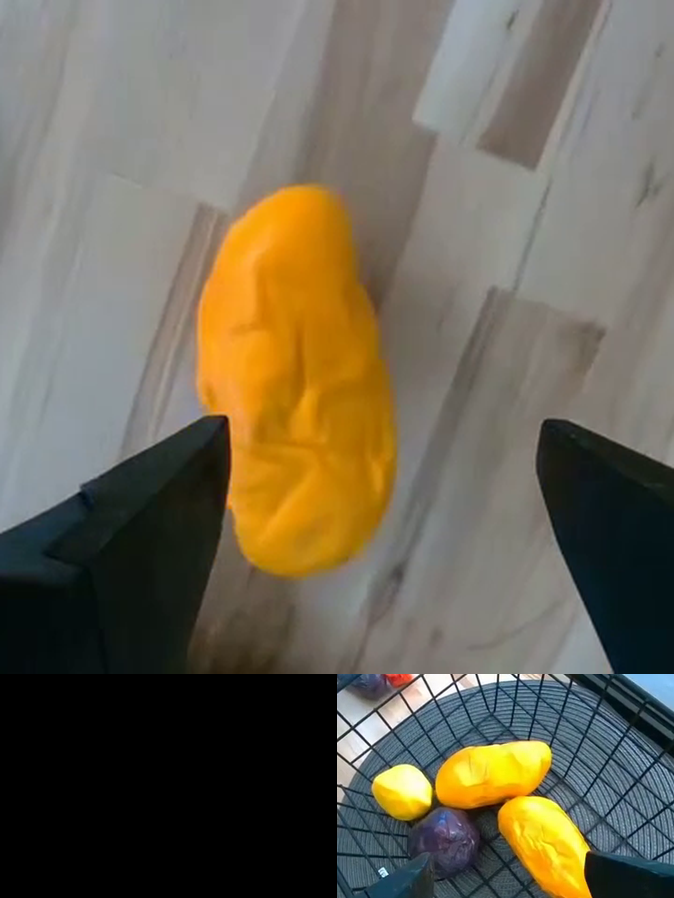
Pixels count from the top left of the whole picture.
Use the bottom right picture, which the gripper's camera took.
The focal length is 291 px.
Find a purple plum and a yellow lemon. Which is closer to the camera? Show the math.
Purple plum: at (447, 840), depth ≈ 24.9 cm
Yellow lemon: at (402, 790), depth ≈ 28.1 cm
Comparison: 24.9 < 28.1
Answer: purple plum
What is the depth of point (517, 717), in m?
0.34
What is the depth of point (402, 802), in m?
0.28
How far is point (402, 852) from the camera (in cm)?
30.8
